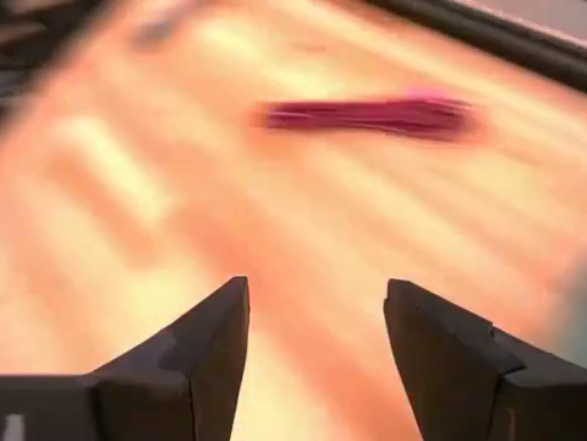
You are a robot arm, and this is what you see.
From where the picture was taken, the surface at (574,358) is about 22cm away.
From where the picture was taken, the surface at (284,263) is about 30cm away.
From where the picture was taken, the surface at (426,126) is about 31cm away.
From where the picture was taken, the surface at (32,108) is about 48cm away.
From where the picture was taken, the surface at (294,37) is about 39cm away.
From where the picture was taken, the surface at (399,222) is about 29cm away.
